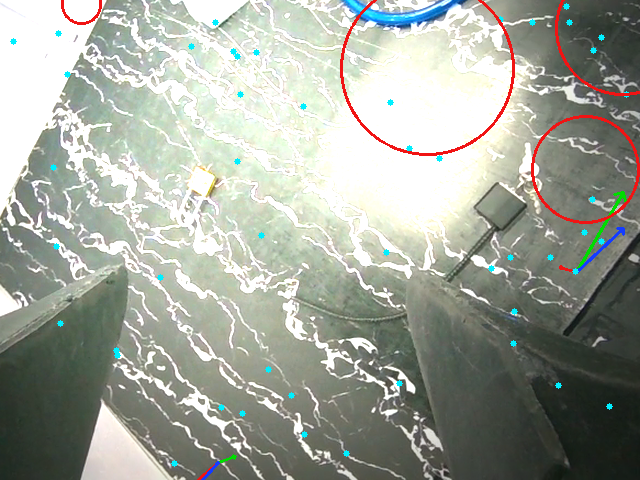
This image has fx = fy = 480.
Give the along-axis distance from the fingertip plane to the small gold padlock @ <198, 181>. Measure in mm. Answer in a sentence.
Along the gripper's pointing direction, the small gold padlock @ <198, 181> lies ahead of the fingertips by 323 mm.
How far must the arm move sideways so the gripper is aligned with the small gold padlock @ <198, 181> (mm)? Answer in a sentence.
For the fingers to line up with the small gold padlock @ <198, 181>, the hand should shift 86 mm left.
